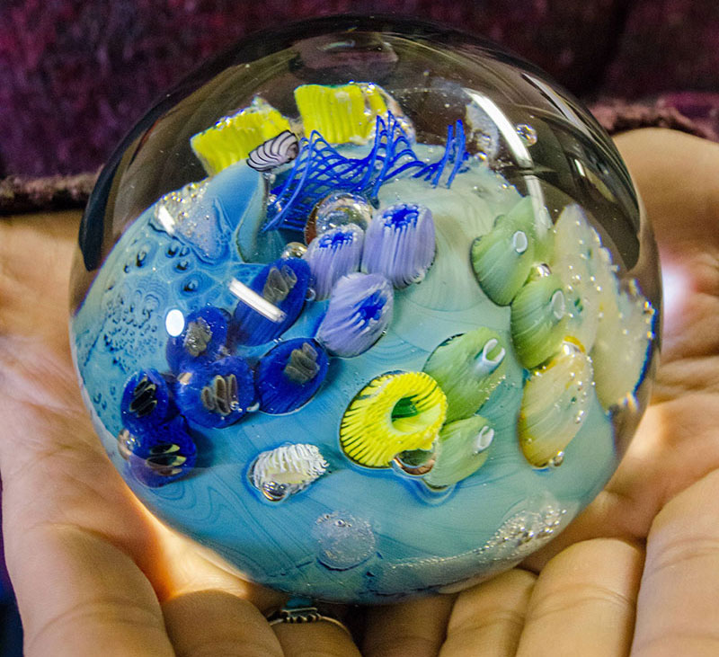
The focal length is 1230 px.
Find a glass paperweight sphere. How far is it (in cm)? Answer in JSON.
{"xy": [368, 309], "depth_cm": 18.5}
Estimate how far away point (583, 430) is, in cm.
20.4
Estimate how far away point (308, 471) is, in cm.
19.1
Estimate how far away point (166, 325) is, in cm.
19.4
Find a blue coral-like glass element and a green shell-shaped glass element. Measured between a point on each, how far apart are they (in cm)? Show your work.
Blue coral-like glass element: pixel (358, 172), depth ≈ 19.6 cm
Green shell-shaped glass element: pixel (622, 344), depth ≈ 20.8 cm
Difference across the image ≈ 5.2 cm
Depth difference = 20.8 - 19.6 = 1.2 cm
Total distance = sqrt(difference across the image^2 + depth difference^2) = sqrt(5.2^2 + 1.2^2) = 5.3 cm
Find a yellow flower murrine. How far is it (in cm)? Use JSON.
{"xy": [393, 418], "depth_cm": 18.8}
